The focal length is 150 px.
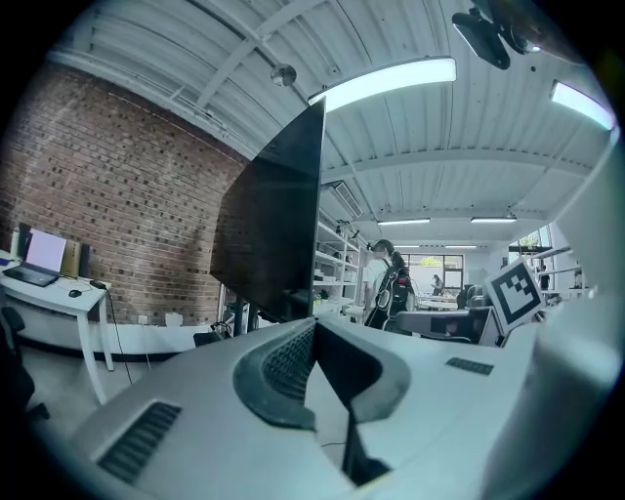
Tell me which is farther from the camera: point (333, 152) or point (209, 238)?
point (333, 152)

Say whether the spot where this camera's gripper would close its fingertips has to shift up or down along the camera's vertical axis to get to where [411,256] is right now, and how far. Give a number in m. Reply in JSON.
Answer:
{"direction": "down", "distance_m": 0.359}

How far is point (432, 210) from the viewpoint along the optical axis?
115.53 inches

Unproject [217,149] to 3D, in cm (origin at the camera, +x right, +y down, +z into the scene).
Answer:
(-115.6, -118.3, 140.6)

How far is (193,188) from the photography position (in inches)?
49.39

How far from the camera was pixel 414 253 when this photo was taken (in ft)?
19.358

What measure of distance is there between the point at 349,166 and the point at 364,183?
56.7 cm

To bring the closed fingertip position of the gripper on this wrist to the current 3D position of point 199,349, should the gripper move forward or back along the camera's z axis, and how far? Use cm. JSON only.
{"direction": "back", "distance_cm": 4.8}

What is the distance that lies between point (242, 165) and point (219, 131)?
1.783 feet

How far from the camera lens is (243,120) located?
4.834 ft

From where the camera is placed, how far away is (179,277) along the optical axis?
115.6cm

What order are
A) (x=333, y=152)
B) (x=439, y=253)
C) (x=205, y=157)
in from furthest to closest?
1. (x=439, y=253)
2. (x=333, y=152)
3. (x=205, y=157)

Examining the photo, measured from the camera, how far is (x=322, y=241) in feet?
10.360

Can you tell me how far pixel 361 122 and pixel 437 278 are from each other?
6895 millimetres

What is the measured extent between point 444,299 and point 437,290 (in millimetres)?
591

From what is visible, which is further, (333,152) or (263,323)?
(333,152)

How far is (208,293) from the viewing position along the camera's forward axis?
1403 millimetres

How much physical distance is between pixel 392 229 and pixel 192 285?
5.151 metres

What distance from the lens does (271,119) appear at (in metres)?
1.484

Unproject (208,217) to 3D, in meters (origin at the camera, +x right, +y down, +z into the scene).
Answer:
(-1.154, -0.334, 1.416)

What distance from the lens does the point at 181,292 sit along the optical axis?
1159 mm

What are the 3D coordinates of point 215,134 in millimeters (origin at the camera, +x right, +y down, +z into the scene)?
(-1176, -1369, 1322)

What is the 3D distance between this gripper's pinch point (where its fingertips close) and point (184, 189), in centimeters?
181.6

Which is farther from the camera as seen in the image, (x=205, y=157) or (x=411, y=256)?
(x=411, y=256)

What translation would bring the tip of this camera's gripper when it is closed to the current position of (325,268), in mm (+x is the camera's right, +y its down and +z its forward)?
(311, 463, 3517)

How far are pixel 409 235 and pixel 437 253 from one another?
2.148 m

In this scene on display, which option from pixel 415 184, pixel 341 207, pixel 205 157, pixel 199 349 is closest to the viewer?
pixel 199 349
